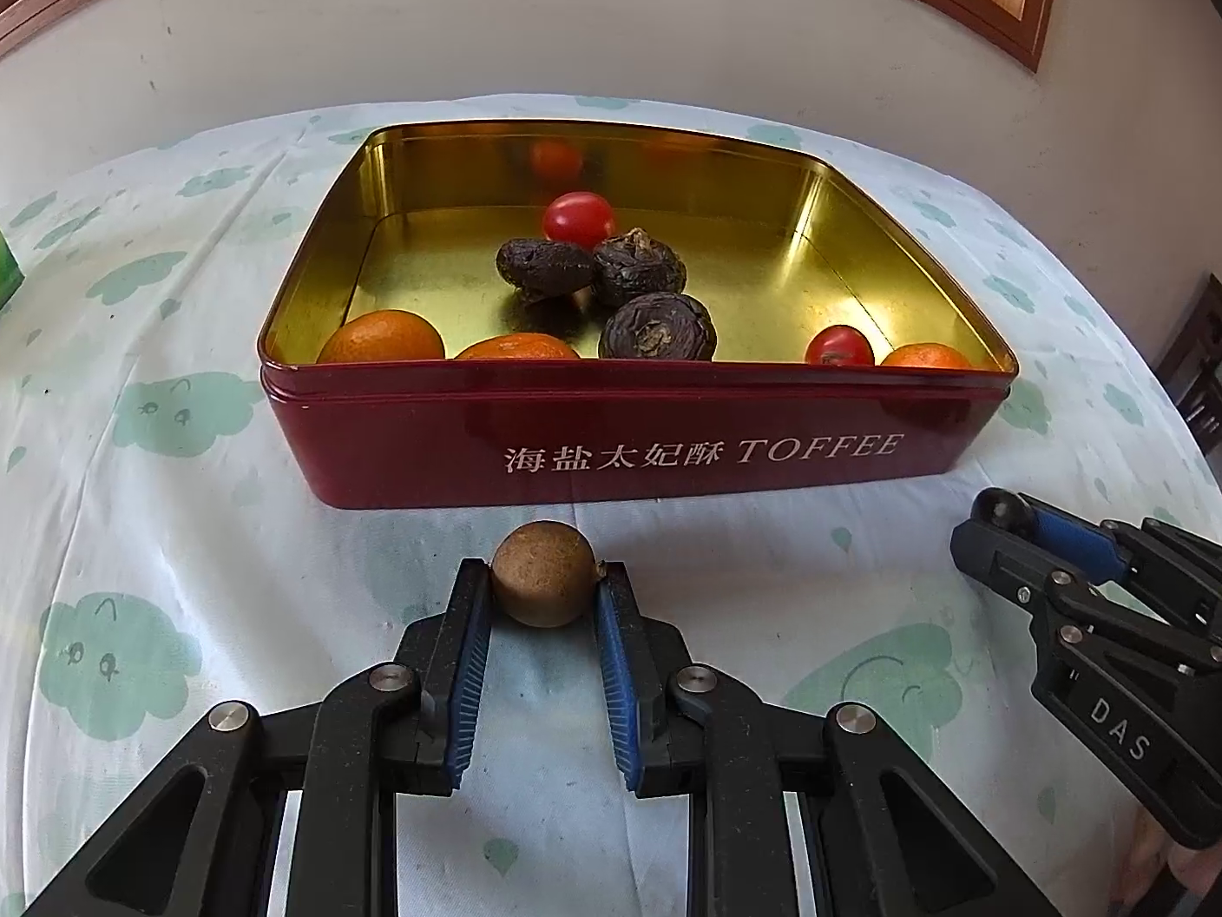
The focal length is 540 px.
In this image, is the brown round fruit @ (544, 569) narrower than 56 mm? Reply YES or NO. YES
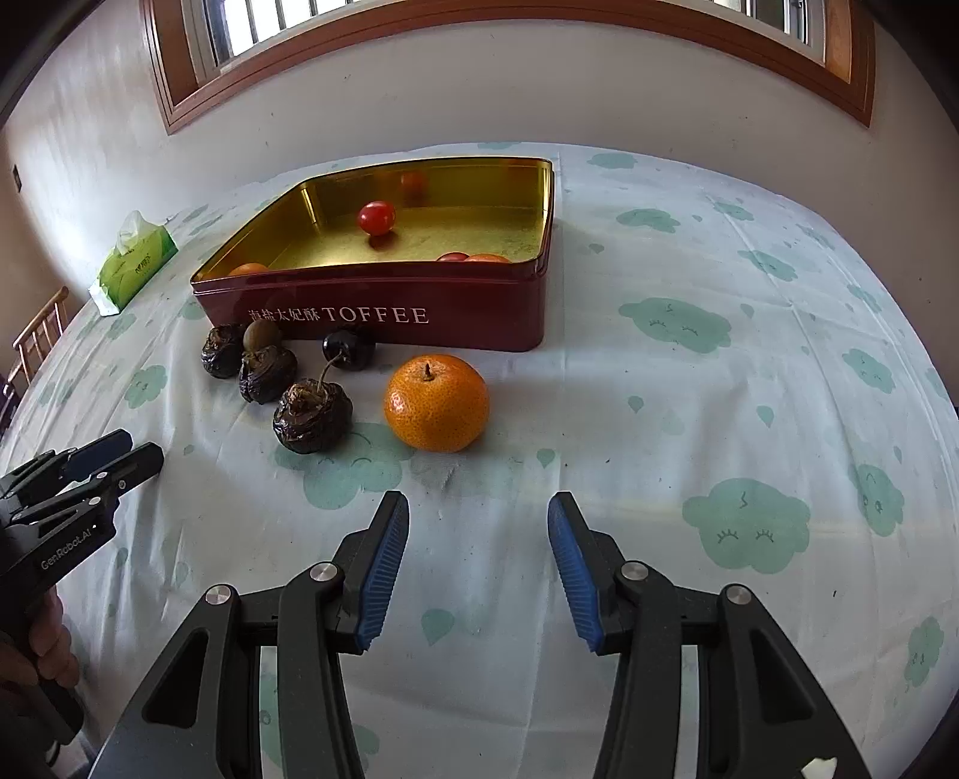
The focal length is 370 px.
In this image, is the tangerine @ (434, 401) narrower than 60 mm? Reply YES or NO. YES
